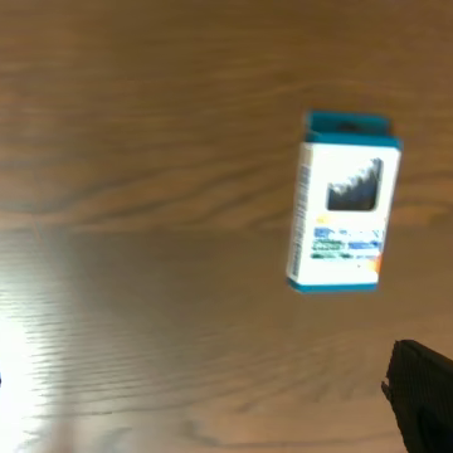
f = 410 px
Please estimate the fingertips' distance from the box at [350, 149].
0.277 m
